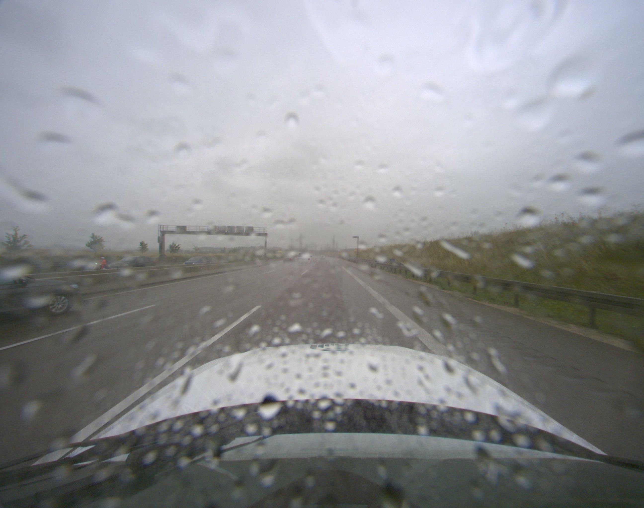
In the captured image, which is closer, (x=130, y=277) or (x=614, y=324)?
(x=614, y=324)

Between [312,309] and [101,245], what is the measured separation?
47.8 m

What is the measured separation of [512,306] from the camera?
6932mm

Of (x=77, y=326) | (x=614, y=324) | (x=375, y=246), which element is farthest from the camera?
(x=375, y=246)

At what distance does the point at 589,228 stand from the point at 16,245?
51707 mm

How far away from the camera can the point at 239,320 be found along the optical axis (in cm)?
576

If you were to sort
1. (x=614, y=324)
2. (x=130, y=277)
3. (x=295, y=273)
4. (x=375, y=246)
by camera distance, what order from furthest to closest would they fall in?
(x=295, y=273) > (x=375, y=246) > (x=130, y=277) > (x=614, y=324)

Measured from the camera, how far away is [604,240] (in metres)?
9.41

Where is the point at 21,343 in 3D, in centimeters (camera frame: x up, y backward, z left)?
(-163, -437, 553)

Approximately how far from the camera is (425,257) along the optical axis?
937 inches

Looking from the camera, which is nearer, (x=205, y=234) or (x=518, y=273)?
(x=518, y=273)

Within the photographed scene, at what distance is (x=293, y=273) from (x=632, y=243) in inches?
2936

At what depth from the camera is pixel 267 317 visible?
5954 millimetres

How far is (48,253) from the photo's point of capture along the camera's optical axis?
28903 millimetres

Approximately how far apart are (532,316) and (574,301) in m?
0.86

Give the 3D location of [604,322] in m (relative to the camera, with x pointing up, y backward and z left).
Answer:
(-1.76, -6.15, -7.10)

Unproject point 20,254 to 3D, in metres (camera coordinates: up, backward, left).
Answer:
(-0.26, -28.68, 36.50)

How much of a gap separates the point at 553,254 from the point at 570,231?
1.74 metres

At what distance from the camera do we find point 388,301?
7675 millimetres

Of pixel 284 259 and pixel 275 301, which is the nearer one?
pixel 275 301

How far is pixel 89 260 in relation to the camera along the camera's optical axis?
3201 cm

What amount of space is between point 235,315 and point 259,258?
108 feet

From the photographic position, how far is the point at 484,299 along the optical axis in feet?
25.7
